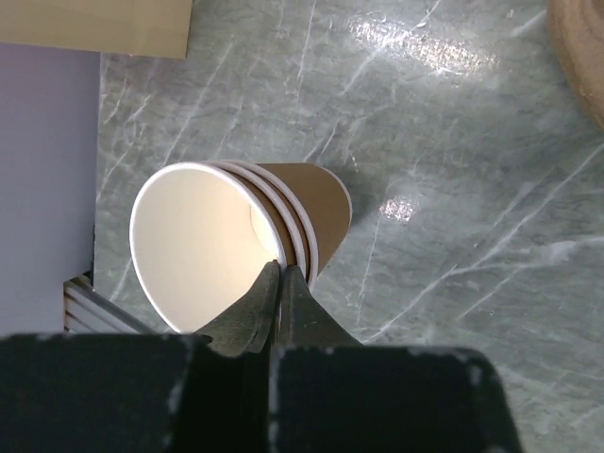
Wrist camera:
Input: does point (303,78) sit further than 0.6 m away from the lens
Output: No.
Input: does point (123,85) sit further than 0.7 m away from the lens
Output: No.
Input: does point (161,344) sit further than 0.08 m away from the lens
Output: No.
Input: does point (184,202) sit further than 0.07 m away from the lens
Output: Yes.
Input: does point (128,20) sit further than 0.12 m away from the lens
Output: Yes.
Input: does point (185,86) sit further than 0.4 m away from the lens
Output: No.
